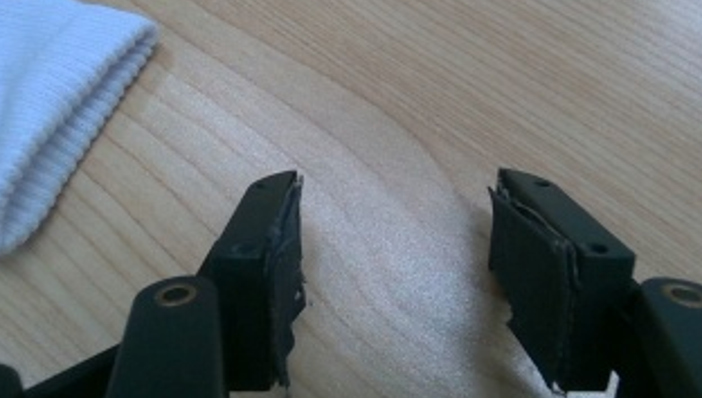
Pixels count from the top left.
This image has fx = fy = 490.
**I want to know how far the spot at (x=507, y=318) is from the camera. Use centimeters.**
about 10.6 cm

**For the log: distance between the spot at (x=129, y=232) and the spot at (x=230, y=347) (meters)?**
about 0.061 m

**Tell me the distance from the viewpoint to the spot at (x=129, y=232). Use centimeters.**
about 11.8 cm

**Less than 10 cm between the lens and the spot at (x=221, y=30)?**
no

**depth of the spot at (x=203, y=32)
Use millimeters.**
about 140 mm

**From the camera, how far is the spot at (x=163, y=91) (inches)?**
about 5.2 in

